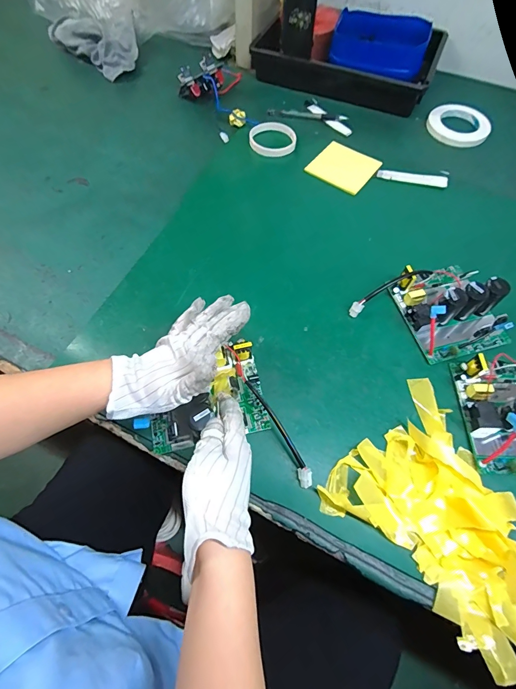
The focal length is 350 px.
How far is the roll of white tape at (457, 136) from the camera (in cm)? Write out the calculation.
Endpoints: (427, 118), (490, 134)
Physical size ≈ 13.1 cm
Size in pixels = √((490 - 427)² + (134 - 118)²) = 65 px
Distance = focal length × physical size / size in pixels = 350 × 13.1 / 65 = 70.5 cm
